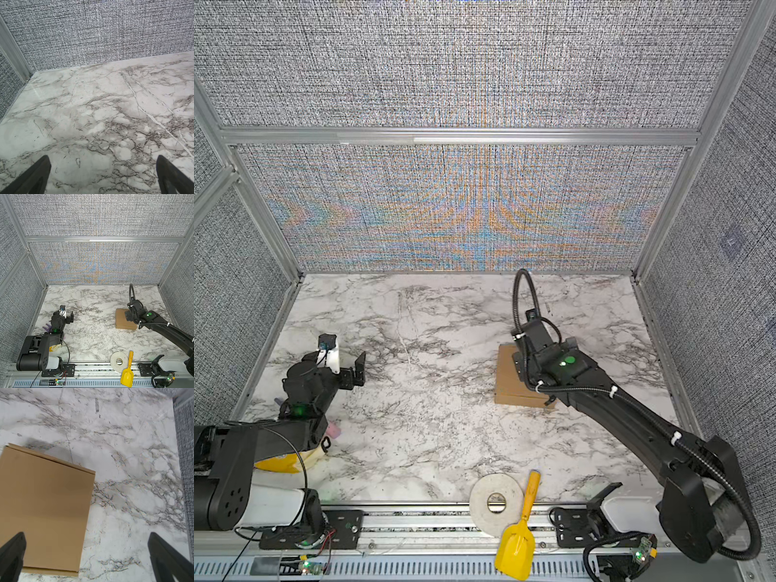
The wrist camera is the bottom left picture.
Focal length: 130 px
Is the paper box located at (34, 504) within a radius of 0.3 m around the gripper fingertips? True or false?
True
